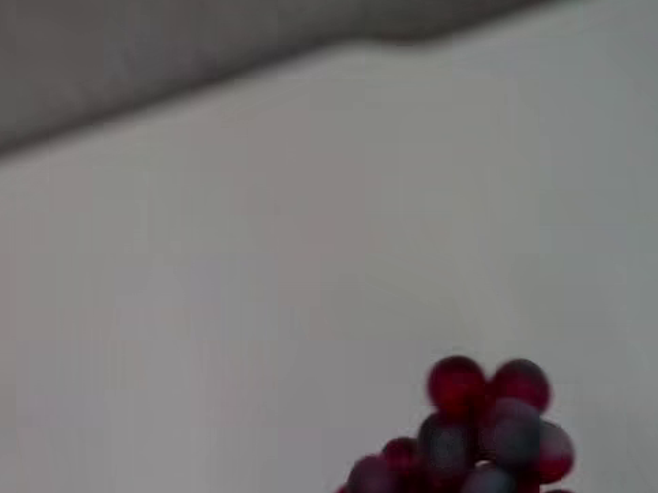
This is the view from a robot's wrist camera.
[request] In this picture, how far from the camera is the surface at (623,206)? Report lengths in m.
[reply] around 0.409 m
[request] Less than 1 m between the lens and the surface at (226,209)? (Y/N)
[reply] Y
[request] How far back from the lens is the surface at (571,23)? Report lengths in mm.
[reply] around 485 mm
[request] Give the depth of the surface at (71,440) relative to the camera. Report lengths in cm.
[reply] around 38.7 cm
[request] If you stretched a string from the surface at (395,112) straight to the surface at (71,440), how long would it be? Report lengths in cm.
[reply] around 24.1 cm
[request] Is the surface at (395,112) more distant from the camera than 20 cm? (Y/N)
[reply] Y
